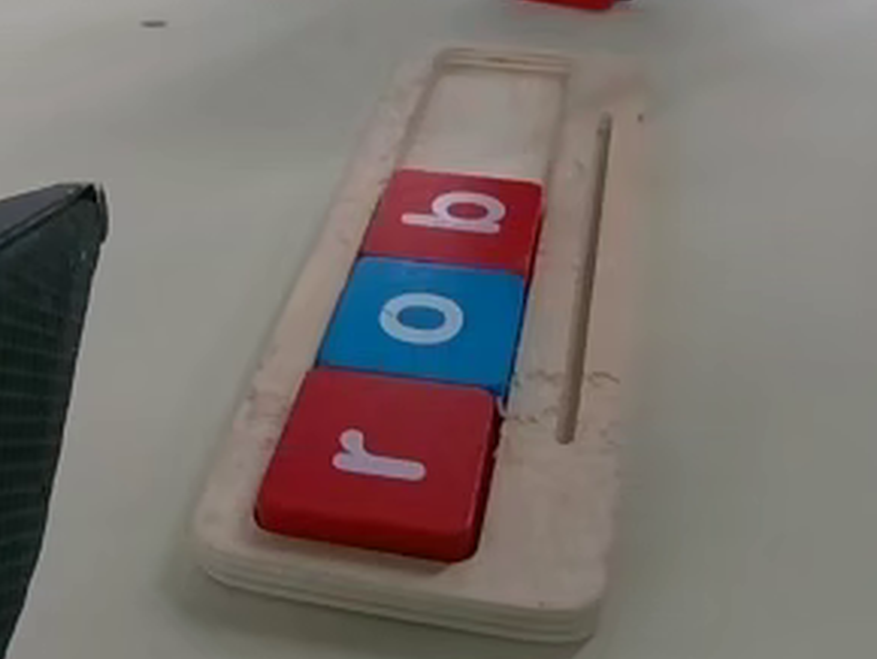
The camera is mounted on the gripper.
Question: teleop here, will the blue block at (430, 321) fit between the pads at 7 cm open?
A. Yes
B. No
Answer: A

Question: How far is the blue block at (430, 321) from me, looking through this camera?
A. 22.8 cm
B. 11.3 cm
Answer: A

